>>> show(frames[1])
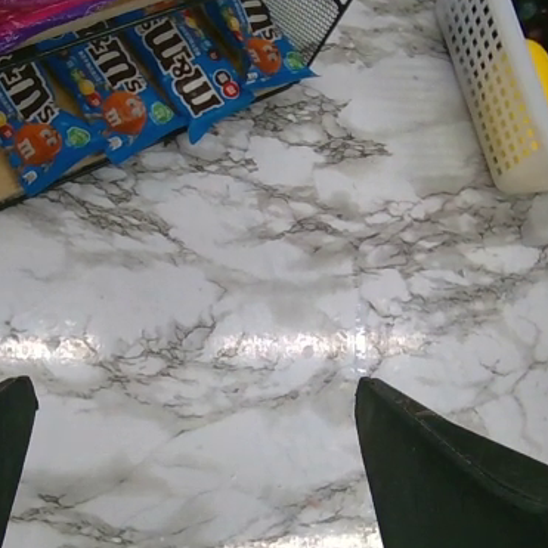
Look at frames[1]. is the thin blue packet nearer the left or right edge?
Left
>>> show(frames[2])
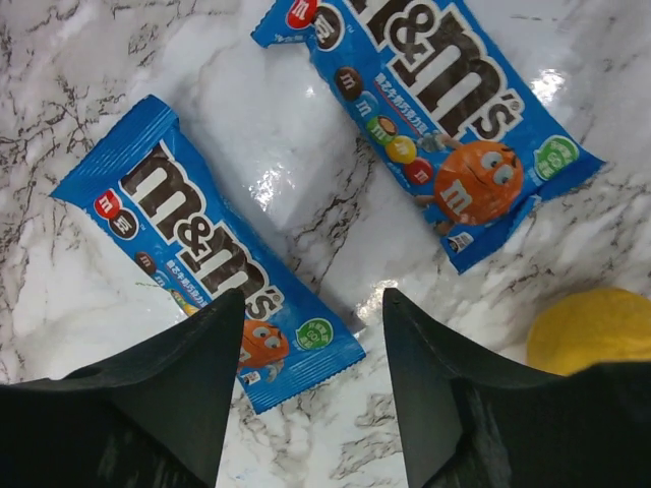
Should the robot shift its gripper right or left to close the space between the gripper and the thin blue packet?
Left
